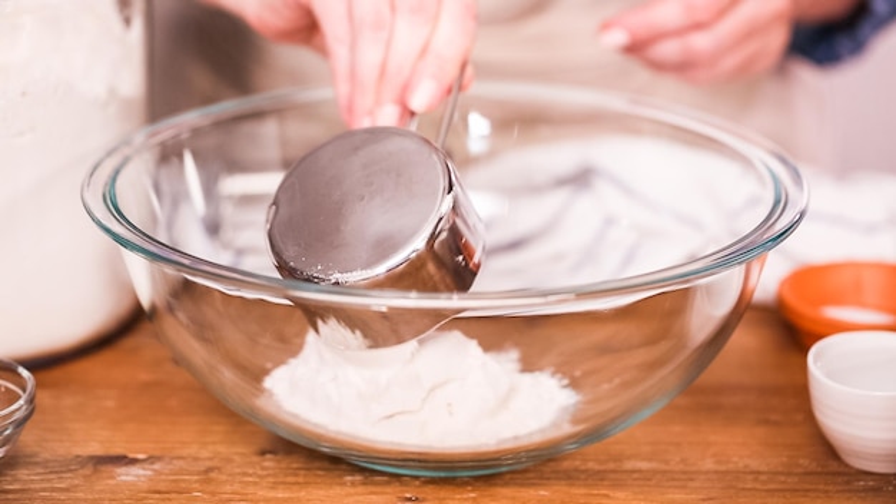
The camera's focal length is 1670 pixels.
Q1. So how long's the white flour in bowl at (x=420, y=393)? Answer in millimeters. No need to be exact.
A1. 113

